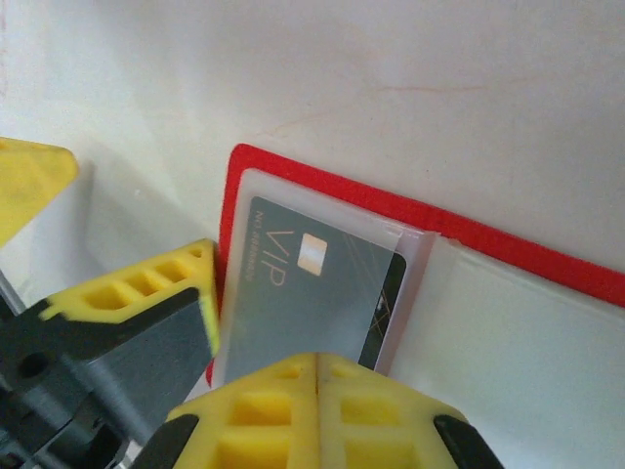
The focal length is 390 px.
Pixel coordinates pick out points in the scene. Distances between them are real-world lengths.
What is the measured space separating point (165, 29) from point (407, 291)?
0.133 meters

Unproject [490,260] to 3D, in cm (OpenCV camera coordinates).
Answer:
(4.3, 0.6, 9.1)

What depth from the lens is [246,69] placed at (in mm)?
127

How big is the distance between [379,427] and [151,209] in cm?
14.5

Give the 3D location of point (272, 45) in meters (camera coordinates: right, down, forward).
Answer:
(-0.012, -0.059, 0.119)

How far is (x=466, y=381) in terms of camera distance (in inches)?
3.92

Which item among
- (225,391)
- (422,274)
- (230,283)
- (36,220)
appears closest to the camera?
(225,391)

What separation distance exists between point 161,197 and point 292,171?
0.245ft

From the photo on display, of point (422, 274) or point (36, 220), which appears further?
point (36, 220)

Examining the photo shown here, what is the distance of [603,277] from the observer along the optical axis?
0.261 ft

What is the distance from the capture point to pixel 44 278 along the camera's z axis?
0.865ft

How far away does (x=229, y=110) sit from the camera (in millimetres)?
135

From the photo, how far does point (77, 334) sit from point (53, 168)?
12.5 centimetres

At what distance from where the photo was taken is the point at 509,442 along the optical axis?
0.096 metres

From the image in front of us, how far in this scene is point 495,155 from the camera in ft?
0.290

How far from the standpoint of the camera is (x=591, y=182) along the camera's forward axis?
79 millimetres

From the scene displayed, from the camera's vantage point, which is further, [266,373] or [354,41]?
[354,41]

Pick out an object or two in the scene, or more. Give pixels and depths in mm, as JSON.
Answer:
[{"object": "dark VIP card", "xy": [293, 303], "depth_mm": 124}, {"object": "open red card holder", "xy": [321, 182], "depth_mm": 116}]
